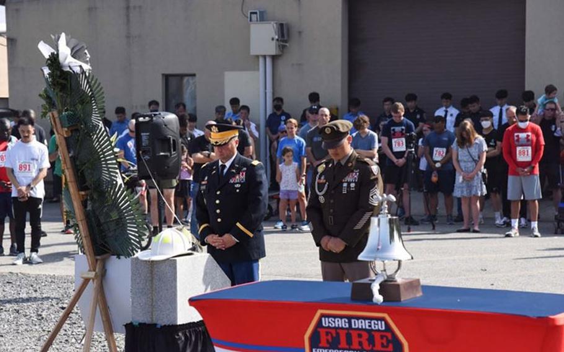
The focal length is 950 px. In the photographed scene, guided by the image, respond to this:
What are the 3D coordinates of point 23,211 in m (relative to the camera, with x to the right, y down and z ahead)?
(-3.46, 0.48, 12.71)

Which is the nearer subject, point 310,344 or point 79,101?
point 310,344

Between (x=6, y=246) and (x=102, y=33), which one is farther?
(x=102, y=33)

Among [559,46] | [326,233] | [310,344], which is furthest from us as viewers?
[559,46]

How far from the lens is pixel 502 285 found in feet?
34.0

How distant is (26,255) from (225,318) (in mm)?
9195

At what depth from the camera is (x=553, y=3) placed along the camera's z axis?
17906 millimetres

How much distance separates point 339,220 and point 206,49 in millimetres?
15049

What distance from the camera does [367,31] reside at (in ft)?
67.5

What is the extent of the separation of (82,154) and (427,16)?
1394 centimetres

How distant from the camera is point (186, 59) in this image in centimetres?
2175

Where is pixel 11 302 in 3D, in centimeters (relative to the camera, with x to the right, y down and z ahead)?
(-290, 135, 1019)

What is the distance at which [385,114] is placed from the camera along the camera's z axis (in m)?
18.7

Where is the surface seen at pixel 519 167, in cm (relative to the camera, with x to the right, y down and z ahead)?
(366, -13, 1461)

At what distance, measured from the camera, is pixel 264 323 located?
4621 millimetres

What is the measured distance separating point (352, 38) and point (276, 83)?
1930 millimetres

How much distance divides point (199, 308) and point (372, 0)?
16347mm

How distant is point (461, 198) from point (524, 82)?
451 cm

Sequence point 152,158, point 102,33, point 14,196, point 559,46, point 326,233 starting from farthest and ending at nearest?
point 102,33
point 559,46
point 14,196
point 152,158
point 326,233

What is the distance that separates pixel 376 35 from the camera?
2053cm

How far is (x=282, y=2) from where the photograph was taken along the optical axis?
20625 mm

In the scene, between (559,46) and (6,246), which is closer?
(6,246)

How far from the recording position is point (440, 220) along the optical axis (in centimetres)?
1712
